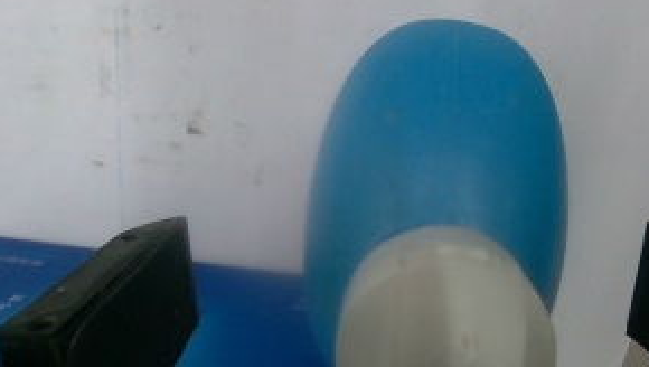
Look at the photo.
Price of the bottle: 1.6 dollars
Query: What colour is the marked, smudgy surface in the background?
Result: It is a whitish, pale grey colour.
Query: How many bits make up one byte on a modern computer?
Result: Eight bits
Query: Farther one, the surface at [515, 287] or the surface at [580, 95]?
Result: surface at [580, 95]
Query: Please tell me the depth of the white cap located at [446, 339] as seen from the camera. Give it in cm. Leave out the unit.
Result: 6.3
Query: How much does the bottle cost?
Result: The bottle costs 1.6 dollars.
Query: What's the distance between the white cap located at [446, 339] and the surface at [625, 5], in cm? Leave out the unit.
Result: 23.1
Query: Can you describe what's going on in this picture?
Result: A smooth, rounded blue object with a pale, translucent-looking round part in front of it sits between two dark gripper fingers. Behind it is a whitish surface with a few smudges, and something flat and deep blue lies along the lower left.
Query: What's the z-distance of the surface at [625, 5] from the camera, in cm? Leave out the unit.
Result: 22.4
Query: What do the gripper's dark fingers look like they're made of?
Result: They look like they're made of black plastic.
